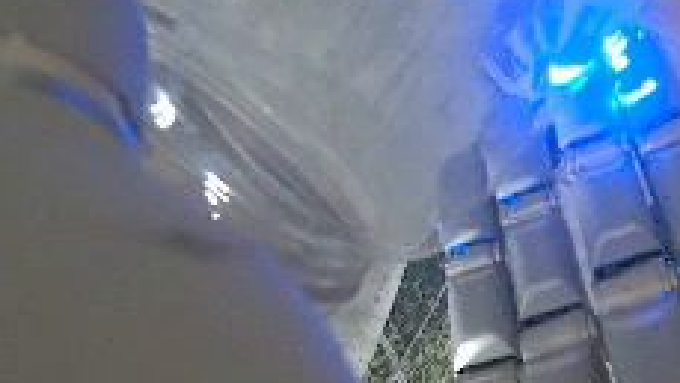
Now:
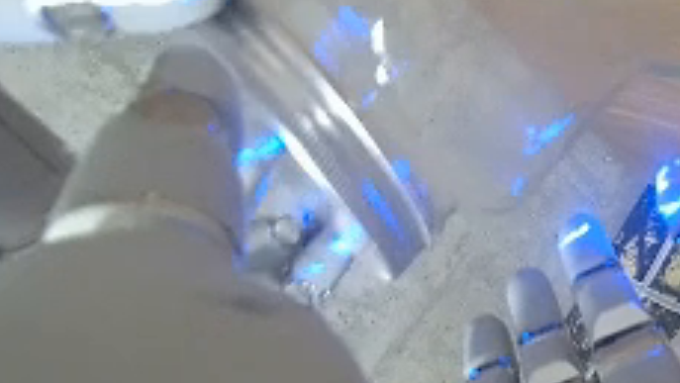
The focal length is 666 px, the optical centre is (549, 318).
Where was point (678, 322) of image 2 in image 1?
hidden
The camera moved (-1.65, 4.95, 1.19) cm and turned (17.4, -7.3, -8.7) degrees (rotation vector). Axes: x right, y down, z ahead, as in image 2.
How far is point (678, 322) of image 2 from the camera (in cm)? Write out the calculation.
Same point in image 1: hidden, so can't triangulate
Estimated depth: about 79.4 cm
